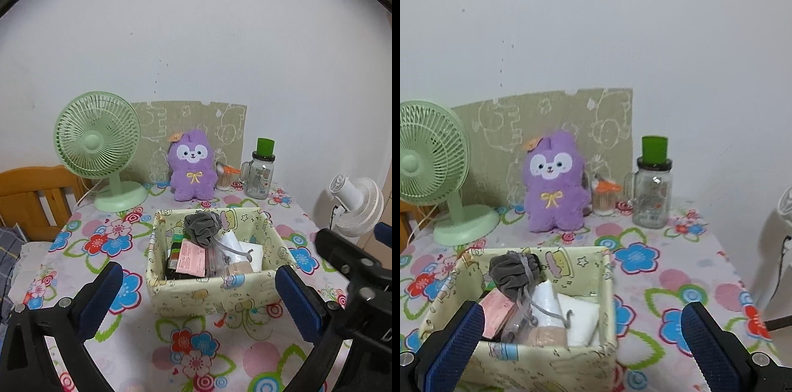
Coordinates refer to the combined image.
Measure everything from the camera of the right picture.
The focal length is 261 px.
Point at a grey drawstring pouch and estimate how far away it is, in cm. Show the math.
Location: (514, 276)
Endpoints: (497, 288), (534, 254)
Size in the image = √((534 - 497)² + (288 - 254)²) = 50 px
Physical size ≈ 6.1 cm
Depth = focal length × physical size / size in the image = 261 × 6.1 / 50 = 31.8 cm
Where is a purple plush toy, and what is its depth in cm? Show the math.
Location: (552, 186)
Endpoints: (524, 182), (582, 179)
Size in the image = √((582 - 524)² + (182 - 179)²) = 58 px
Physical size ≈ 12.4 cm
Depth = focal length × physical size / size in the image = 261 × 12.4 / 58 = 55.8 cm
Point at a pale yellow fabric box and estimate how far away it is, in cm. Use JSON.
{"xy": [541, 368], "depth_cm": 21.1}
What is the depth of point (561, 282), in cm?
34.4
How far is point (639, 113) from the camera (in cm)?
54.7
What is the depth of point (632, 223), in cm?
56.0
